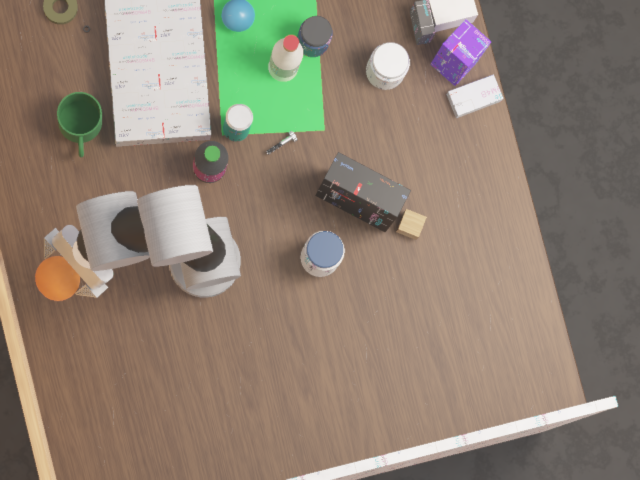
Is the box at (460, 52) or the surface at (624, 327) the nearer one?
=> The box at (460, 52)
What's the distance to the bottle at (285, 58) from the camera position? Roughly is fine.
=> About 482 cm
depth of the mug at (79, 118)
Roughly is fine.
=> About 494 cm
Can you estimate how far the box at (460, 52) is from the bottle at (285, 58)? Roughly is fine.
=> About 34 cm
